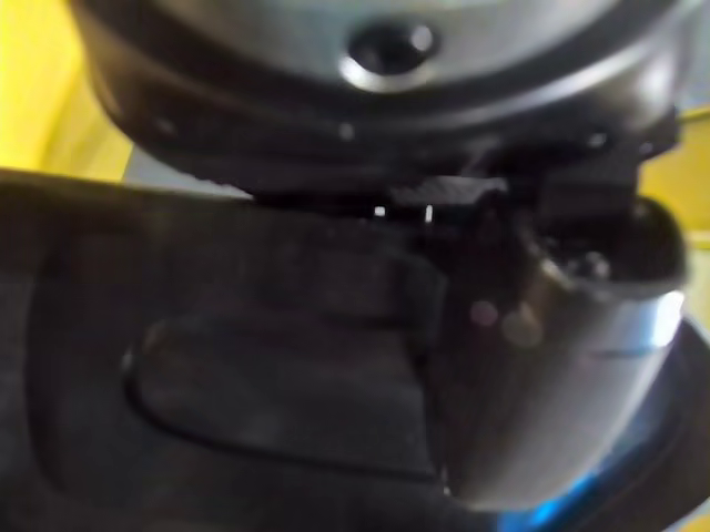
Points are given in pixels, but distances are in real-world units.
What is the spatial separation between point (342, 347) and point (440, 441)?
0.110ft

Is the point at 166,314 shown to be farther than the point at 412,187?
Yes

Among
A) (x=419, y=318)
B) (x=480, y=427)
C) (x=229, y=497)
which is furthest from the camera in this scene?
(x=229, y=497)

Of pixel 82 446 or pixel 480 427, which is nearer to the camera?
pixel 480 427

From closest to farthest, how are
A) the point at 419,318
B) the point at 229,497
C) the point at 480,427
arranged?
the point at 480,427
the point at 419,318
the point at 229,497

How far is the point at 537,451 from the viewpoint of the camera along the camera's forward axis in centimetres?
5.8

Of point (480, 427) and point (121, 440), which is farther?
point (121, 440)

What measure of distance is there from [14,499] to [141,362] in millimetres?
67

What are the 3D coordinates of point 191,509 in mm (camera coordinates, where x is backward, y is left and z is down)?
(-110, 60, 75)

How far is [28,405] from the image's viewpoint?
0.100m

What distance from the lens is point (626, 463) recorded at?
12.4 centimetres

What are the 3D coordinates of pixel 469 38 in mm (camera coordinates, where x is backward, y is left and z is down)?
(-44, -13, -33)

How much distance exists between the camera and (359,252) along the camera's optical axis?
8.1 centimetres

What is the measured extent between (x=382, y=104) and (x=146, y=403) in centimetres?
10.7

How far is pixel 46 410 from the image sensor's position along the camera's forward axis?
101mm

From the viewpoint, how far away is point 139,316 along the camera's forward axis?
0.299 feet

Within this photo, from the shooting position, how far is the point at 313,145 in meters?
0.056

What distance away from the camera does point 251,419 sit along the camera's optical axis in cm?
9.9

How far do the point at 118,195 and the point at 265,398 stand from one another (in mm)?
67

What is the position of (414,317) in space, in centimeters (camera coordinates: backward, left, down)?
(-8.6, -1.1, 0.9)

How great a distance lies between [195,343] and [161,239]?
0.029m

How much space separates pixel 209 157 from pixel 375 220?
3.7 cm

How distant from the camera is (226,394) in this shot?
0.097m
